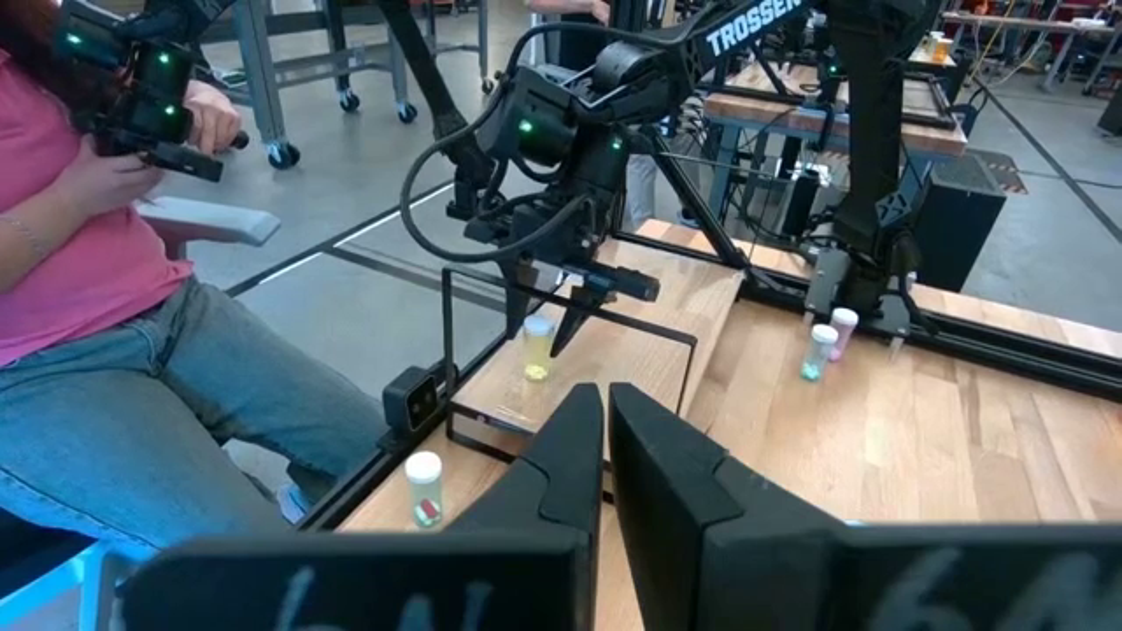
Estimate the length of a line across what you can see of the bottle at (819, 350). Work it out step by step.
Actual span ≈ 6.7 cm
Edges: (811, 379), (827, 325)
Span in pixels = √((827 - 811)² + (379 - 325)²) = 56 px
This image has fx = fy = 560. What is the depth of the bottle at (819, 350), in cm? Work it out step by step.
Distance from the camera = focal length × actual span / span in pixels = 560 × 6.7 / 56 = 67.0 cm
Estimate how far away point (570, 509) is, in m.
0.060
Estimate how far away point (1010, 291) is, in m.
2.728
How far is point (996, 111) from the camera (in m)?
5.353
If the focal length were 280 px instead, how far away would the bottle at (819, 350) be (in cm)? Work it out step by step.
Distance from the camera = focal length × actual span / span in pixels = 280 × 6.7 / 56 = 33.5 cm
